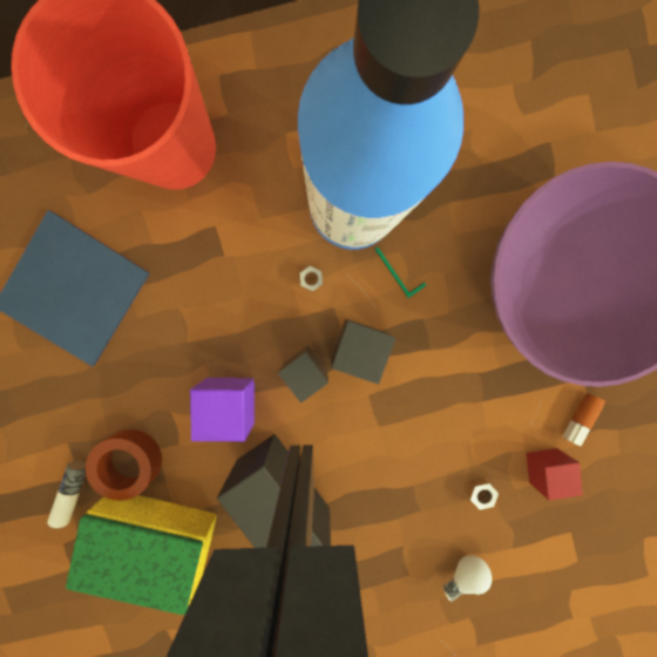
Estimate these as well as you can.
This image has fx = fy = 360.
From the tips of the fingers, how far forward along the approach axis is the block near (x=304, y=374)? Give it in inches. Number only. 4.1
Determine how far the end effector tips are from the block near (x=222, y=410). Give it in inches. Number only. 4.8
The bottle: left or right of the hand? right
